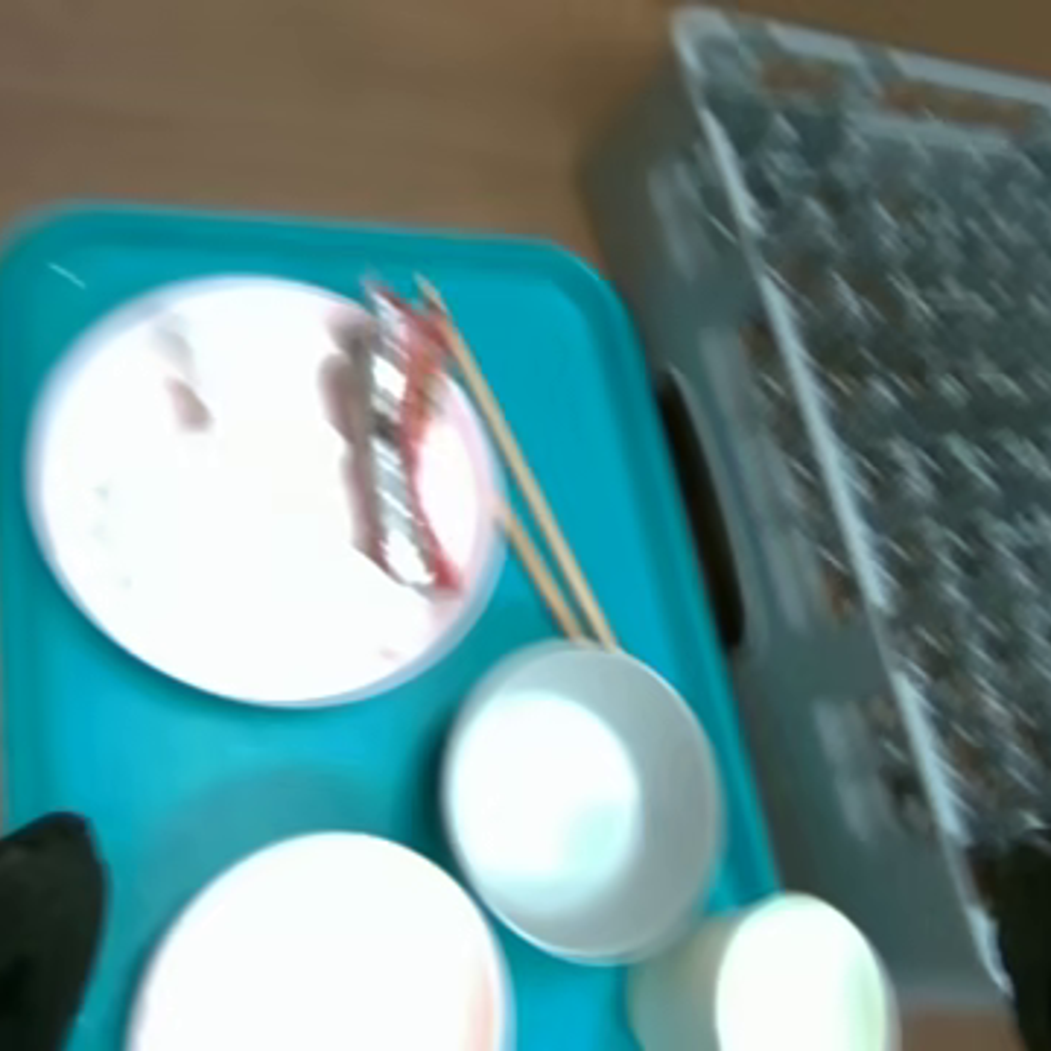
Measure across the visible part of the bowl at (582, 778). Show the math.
Actual size ≈ 12.3 cm
Opposite edges: (583, 646), (583, 961)
Size in pixels = 961 − 646 = 315 px
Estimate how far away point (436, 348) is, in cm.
42.0
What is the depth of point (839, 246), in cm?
57.8
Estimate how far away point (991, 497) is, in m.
0.586
